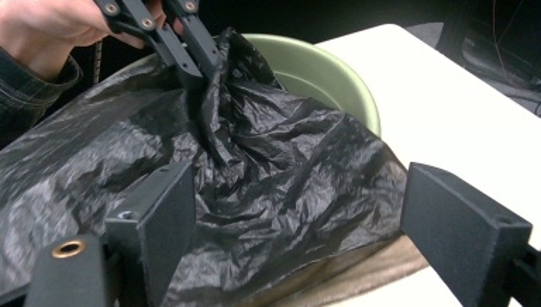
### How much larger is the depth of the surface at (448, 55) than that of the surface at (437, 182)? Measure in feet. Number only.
4.8

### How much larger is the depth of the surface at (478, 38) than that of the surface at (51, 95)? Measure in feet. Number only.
3.9

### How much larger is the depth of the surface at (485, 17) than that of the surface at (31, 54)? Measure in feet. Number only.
3.8

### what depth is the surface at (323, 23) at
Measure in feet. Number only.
4.3

